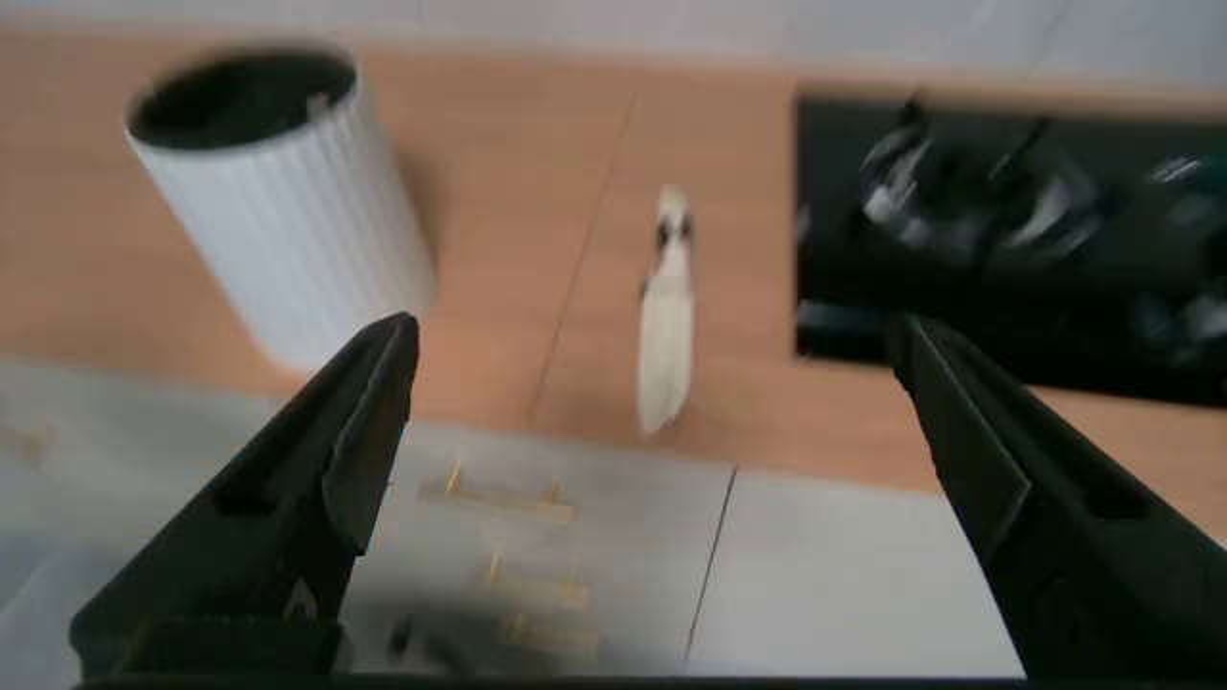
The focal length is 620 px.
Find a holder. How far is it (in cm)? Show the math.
Location: (288, 192)
Opposite edges: (197, 246), (388, 144)
Apparent span = √((388 − 197)² + (246 − 144)²) = 217 px
Real span ≈ 13.9 cm
Depth = focal length × real span / apparent span = 620 × 13.9 / 217 = 39.7 cm
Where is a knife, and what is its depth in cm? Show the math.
Location: (664, 328)
Opposite edges: (641, 310), (695, 313)
Apparent span = √((695 − 641)² + (313 − 310)²) = 54 px
Real span ≈ 4.4 cm
Depth = focal length × real span / apparent span = 620 × 4.4 / 54 = 50.5 cm
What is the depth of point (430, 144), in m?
0.711
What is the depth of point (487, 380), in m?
0.488
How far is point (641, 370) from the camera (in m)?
0.480
